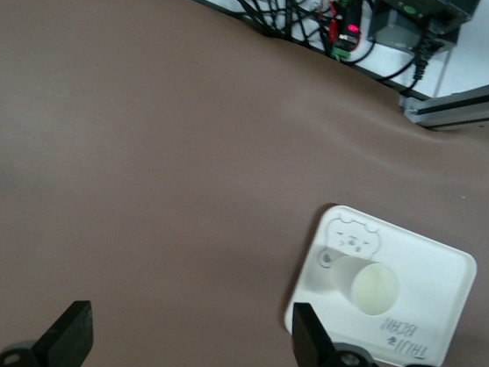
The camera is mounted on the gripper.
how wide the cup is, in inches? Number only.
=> 2.6
